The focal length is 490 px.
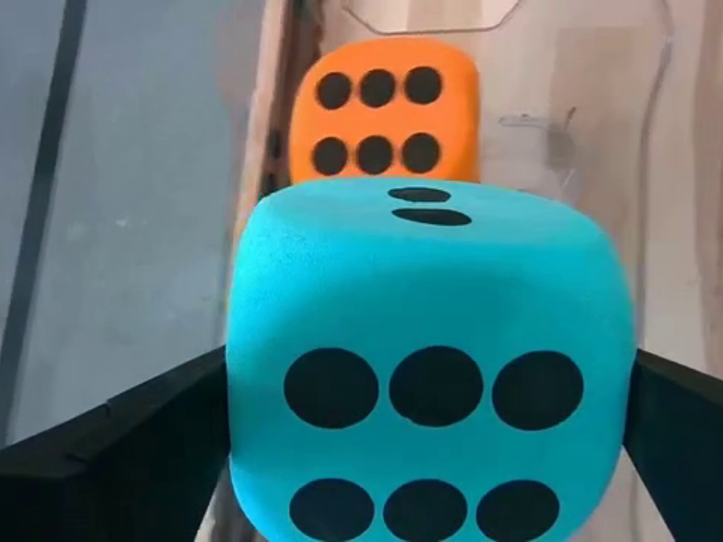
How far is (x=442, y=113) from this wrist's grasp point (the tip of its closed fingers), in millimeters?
122

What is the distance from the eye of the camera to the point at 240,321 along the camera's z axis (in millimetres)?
87

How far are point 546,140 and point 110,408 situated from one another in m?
0.256

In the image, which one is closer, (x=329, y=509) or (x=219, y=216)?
(x=329, y=509)

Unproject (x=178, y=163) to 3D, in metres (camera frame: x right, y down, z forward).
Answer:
(-0.479, -0.283, 1.301)

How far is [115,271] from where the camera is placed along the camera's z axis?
4.306ft

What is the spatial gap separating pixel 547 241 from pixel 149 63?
60.60 inches

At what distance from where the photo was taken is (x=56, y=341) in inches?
52.57

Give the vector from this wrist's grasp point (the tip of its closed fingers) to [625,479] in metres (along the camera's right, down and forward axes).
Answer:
(0.119, 0.085, 0.129)

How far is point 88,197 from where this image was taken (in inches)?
53.84

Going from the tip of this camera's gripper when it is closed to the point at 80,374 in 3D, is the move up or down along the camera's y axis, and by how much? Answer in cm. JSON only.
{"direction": "down", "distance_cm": 25.1}

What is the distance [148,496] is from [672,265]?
0.855 ft

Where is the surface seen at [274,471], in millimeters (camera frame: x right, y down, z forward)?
(-16, 37, 89)

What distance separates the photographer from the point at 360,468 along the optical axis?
0.290 feet

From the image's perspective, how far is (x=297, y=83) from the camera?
0.973 ft

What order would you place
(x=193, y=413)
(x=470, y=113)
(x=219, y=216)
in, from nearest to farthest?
(x=193, y=413) < (x=470, y=113) < (x=219, y=216)

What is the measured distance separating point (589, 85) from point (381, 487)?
258mm

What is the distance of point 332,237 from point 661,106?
0.252m

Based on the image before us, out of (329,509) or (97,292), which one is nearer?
(329,509)

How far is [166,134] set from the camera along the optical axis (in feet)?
4.351

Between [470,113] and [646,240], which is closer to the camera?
[470,113]

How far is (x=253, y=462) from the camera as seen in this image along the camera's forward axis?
3.52 inches

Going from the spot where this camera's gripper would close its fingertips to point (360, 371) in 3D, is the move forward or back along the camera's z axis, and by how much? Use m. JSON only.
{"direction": "back", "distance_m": 0.024}

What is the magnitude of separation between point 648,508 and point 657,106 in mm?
209

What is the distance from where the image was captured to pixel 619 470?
0.783ft

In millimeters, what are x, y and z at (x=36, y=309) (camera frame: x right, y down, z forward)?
(-890, 106, 1366)

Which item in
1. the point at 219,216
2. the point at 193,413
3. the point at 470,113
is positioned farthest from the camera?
the point at 219,216
